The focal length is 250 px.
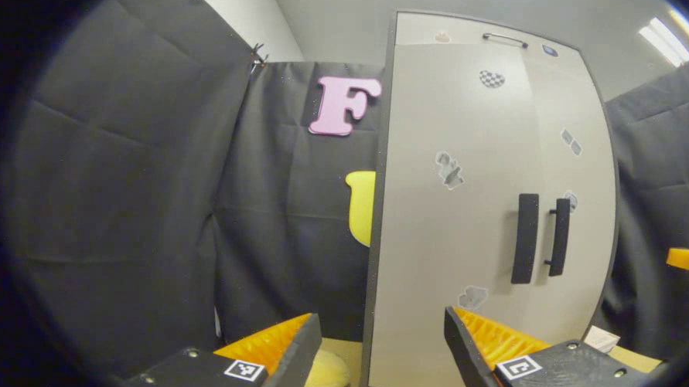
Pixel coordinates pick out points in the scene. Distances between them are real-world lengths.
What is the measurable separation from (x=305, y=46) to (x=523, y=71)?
2.798 meters

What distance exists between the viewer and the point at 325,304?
89.5cm

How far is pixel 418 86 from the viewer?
41.4 centimetres

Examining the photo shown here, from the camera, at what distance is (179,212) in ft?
2.426

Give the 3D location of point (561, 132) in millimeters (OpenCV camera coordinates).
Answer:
(465, -153, 369)

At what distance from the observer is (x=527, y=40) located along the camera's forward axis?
1.250 ft

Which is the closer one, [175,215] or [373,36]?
[175,215]

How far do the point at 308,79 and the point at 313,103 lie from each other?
6.81 inches

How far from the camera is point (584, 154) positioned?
350 millimetres

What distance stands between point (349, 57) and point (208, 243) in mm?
2807

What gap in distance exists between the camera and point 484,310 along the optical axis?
13.87 inches

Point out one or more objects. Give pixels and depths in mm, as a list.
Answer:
- tall pale grey cabinet (467, 217): 375 mm

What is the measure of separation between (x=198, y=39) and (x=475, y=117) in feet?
3.429

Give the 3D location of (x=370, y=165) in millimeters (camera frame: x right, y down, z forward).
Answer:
(107, -130, 1009)

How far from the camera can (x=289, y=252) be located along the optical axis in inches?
36.29

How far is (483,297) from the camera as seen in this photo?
0.355 meters

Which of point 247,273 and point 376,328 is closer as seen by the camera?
point 376,328

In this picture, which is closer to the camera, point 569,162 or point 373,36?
point 569,162
